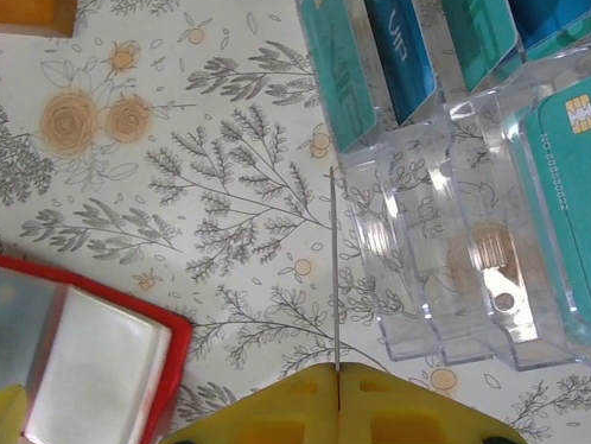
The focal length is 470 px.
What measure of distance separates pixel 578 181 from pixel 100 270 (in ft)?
0.852

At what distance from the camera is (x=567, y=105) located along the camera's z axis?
145mm

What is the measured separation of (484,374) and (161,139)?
0.222 meters

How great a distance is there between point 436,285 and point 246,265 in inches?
4.12

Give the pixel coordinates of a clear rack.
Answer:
(471, 281)

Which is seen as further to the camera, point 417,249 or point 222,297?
point 222,297

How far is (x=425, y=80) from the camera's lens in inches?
6.88

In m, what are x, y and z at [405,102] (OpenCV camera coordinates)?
(0.049, -0.053, 0.201)

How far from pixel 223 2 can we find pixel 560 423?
0.290 metres

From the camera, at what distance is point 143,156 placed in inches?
11.12

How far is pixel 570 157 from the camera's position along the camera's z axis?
148 mm

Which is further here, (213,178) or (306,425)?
(213,178)

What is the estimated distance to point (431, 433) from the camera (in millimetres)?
70

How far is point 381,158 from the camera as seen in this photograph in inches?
9.57

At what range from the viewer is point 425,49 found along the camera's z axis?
0.548 feet

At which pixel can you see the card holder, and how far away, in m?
(424, 246), 0.238 m

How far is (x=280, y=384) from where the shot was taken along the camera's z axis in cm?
8.2

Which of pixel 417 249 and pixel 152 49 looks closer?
pixel 417 249

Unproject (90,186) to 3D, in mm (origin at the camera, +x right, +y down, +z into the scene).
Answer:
(-125, -22, 292)
